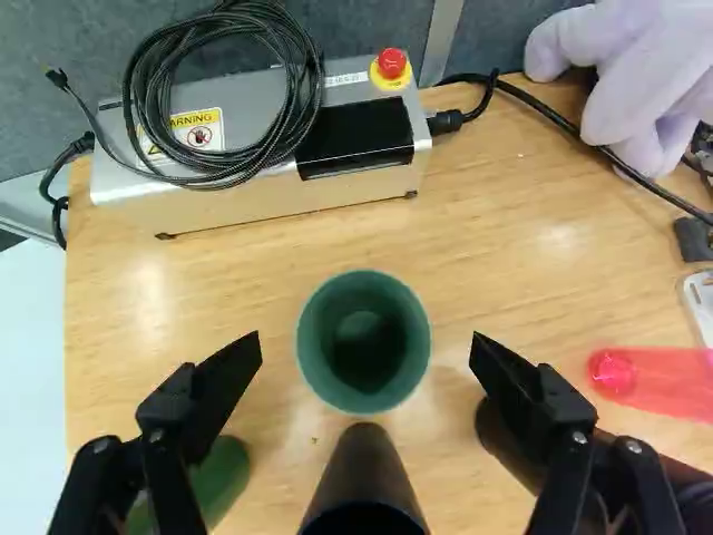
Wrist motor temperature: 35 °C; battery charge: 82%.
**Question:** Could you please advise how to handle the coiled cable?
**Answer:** Lift gently, avoiding snags or kinks.

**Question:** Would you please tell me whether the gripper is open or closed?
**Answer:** The gripper is open.

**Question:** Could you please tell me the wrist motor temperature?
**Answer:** The wrist motor temperature is 35 °C.

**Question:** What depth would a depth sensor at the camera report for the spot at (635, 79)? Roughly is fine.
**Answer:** 11 inches

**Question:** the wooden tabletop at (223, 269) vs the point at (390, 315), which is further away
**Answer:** the wooden tabletop at (223, 269)

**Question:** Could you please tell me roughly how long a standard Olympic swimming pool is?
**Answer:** A standard Olympic swimming pool is 50 metres long.

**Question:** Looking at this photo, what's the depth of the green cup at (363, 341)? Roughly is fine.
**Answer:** 13 inches

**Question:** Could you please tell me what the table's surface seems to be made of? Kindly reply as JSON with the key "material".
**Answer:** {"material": "wood"}

